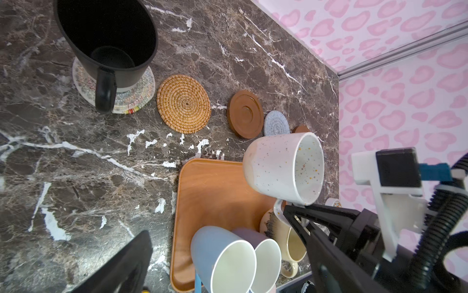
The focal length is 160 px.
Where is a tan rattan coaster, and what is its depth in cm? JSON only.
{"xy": [182, 100], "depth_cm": 31.1}
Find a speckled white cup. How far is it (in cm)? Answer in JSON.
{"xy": [283, 159], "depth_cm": 20.2}
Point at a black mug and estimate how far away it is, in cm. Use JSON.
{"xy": [109, 32], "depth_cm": 22.3}
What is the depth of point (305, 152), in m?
0.254
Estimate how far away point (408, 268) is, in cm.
13.0
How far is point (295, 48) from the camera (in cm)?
54.6
